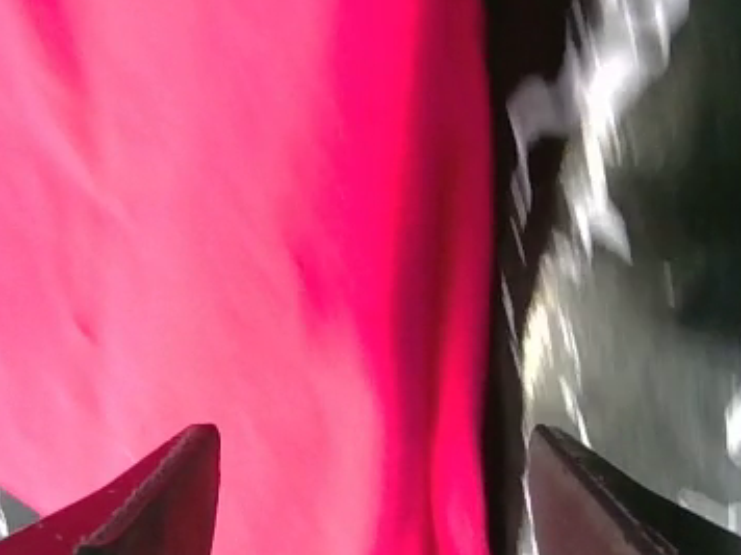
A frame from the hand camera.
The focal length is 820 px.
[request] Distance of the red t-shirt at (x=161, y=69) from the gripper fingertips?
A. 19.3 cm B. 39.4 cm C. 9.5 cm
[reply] C. 9.5 cm
